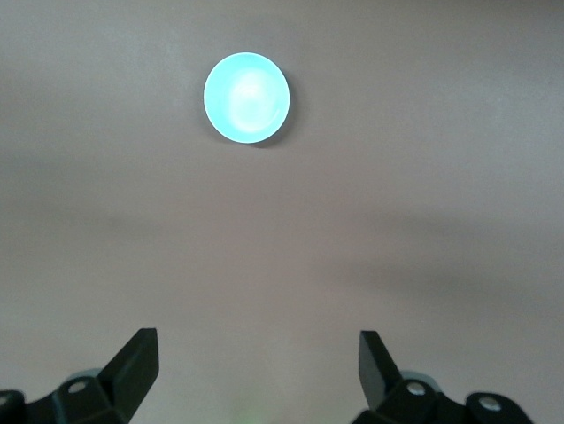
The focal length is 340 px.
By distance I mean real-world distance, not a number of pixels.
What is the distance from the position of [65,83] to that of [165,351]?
0.483 metres

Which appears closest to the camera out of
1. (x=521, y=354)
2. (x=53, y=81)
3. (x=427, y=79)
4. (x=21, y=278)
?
(x=427, y=79)

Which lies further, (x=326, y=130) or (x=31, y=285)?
(x=31, y=285)

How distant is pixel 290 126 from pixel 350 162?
0.347 feet

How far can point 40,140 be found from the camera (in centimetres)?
55.3

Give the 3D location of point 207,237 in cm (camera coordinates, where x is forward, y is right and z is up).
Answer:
(57.1, -12.4, -4.2)

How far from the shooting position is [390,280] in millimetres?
565

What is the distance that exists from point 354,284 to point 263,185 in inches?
8.77

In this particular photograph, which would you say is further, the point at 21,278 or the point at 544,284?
the point at 21,278

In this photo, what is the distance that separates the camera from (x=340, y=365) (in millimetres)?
610

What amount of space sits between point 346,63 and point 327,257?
298mm

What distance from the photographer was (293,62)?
0.497 metres

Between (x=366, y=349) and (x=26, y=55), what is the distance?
64.6cm

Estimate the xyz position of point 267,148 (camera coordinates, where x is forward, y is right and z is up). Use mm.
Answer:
(529, -22, 98)

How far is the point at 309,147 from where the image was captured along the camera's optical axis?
0.524m

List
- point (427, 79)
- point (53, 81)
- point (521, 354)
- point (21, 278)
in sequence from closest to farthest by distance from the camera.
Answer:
point (427, 79), point (53, 81), point (521, 354), point (21, 278)

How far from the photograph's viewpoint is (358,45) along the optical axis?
1.591 ft

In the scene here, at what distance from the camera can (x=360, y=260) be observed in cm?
56.0

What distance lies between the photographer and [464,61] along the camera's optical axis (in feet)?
1.571

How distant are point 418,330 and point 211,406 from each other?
0.414 m

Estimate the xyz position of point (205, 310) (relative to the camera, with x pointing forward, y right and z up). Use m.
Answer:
(0.604, -0.134, -0.174)

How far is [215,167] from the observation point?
0.543 metres
